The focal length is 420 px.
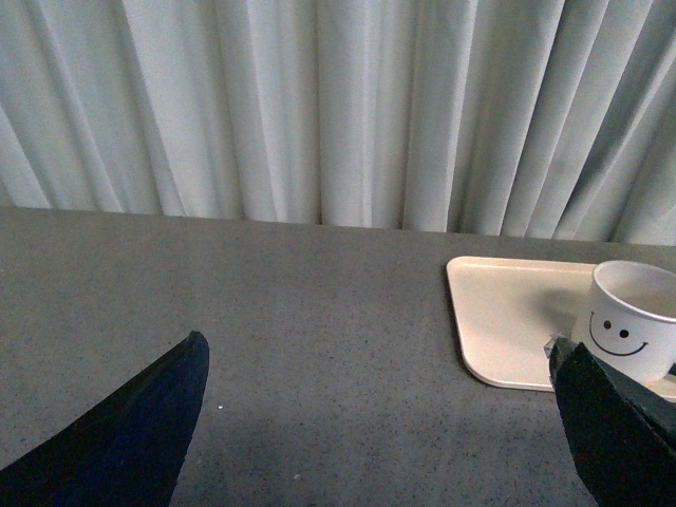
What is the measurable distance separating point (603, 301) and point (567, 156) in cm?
26.9

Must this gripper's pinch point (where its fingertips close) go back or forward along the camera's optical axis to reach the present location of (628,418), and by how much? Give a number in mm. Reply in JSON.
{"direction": "back", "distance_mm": 27}

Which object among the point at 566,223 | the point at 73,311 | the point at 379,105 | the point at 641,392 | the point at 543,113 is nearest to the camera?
the point at 641,392

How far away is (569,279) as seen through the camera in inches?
21.91

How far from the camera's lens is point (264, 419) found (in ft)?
1.184

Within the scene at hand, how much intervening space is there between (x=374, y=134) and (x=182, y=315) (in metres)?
0.365

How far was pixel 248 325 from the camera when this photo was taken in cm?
47.0

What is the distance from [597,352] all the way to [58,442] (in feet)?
1.474

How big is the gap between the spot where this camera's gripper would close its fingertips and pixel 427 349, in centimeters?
35.7

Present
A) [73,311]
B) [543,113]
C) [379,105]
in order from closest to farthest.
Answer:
1. [73,311]
2. [543,113]
3. [379,105]

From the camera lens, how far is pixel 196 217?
2.369 feet

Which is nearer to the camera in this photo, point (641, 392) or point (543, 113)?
point (641, 392)

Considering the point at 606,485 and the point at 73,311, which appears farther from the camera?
the point at 73,311

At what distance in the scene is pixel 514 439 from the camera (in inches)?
13.65

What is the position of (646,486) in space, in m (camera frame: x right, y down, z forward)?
(0.053, 0.039, 0.072)

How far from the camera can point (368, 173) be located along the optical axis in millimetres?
643

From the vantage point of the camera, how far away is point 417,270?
0.577 meters

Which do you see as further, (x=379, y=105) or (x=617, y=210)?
(x=617, y=210)

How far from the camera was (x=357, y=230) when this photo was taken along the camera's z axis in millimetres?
689

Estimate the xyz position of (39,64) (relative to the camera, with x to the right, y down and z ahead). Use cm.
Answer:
(-42.5, -27.8, 59.5)

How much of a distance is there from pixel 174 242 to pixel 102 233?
128 millimetres

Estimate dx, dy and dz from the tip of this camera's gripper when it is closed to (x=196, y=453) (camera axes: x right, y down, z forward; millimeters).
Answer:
(-120, 132, 230)

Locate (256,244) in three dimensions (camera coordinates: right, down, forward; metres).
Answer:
(-0.124, -0.023, 0.643)

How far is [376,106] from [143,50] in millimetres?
315

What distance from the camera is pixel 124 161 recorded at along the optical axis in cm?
68.1

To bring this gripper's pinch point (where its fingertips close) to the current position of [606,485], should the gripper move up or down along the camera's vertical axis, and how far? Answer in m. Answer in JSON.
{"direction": "down", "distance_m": 0.022}

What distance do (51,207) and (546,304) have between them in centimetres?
81.6
